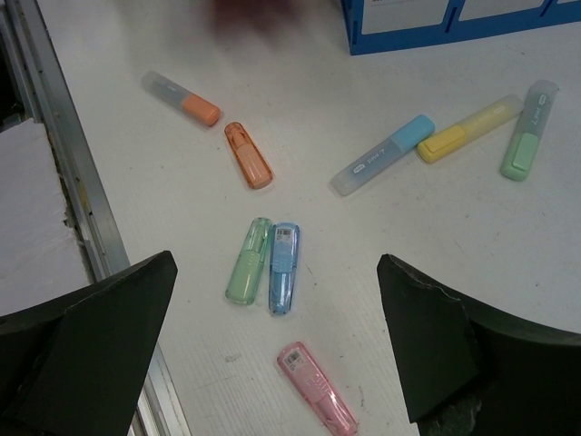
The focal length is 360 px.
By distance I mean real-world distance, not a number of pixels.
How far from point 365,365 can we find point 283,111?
0.909 feet

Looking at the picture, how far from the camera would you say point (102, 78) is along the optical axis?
0.45 meters

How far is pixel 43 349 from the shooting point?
72 mm

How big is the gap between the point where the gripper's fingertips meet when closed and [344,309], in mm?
189

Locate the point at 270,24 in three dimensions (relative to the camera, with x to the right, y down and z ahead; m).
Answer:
(-0.027, -0.255, 0.452)

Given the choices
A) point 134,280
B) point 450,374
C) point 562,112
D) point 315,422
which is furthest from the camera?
point 562,112

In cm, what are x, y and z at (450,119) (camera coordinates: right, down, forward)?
(17.0, -11.0, 37.5)

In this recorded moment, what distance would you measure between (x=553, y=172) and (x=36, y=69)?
638mm

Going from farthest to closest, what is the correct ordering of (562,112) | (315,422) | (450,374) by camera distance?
(562,112), (315,422), (450,374)

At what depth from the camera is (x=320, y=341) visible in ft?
1.02

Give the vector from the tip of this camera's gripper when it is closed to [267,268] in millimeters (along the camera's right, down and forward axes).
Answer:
(-16, 26, 188)

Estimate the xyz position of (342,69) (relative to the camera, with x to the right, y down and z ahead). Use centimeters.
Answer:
(6.1, -18.0, 41.4)

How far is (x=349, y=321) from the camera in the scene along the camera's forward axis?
316 mm

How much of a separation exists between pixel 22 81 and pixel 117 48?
0.13m

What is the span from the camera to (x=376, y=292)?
1.056 ft

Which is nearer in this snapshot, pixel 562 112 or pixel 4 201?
pixel 562 112

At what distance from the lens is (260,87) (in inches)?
16.46

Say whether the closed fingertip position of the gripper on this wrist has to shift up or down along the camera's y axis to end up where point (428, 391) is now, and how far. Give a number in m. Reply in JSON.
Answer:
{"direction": "down", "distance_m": 0.030}

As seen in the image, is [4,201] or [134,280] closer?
[134,280]

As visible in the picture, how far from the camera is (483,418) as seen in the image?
7.3 cm

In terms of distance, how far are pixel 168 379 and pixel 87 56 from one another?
0.42 meters

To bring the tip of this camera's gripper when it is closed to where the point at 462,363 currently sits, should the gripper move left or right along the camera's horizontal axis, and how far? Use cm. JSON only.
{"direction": "right", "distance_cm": 4.5}

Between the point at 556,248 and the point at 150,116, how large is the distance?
447 mm

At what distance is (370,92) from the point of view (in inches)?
15.70

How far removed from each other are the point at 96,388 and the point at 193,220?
11.17 inches

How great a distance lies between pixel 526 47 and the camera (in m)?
0.40
